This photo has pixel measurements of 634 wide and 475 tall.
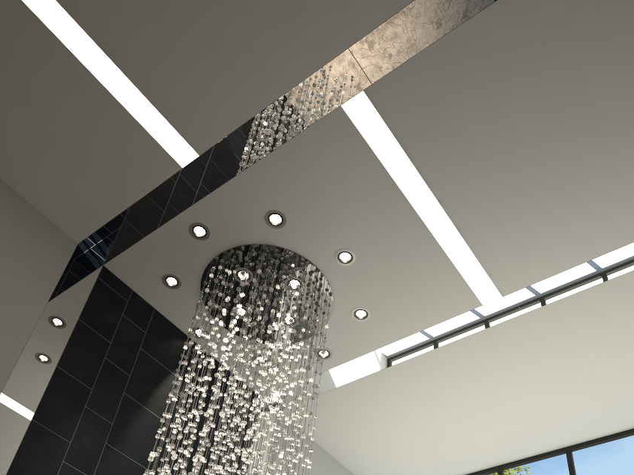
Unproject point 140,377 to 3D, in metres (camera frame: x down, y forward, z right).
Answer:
(1.29, 5.99, -1.67)

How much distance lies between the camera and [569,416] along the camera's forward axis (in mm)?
7023

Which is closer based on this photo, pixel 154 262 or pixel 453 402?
pixel 154 262

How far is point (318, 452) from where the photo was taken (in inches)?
306

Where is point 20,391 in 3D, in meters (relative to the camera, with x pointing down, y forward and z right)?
(1.17, 4.92, -2.32)

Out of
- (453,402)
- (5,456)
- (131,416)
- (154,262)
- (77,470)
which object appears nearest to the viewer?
(5,456)

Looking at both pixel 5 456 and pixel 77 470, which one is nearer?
pixel 5 456

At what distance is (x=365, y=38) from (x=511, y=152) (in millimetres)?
1385

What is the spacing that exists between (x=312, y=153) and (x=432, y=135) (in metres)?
0.92

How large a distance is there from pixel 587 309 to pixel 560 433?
198 centimetres

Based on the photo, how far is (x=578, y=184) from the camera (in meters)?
5.31

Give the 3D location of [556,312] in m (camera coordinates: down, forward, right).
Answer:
(0.70, 6.12, 2.26)

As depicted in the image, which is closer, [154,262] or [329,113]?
[329,113]

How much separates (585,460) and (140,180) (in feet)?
18.6

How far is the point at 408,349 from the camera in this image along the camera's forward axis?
6.61m

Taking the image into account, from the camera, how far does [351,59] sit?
4.92 metres

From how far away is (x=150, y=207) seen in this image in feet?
19.2

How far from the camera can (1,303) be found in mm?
5201

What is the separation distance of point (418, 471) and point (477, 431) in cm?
115

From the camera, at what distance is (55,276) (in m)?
5.78

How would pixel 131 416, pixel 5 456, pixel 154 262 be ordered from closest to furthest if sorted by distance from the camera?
pixel 5 456 → pixel 131 416 → pixel 154 262

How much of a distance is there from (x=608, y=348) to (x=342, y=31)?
3.93 m

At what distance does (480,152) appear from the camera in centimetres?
523
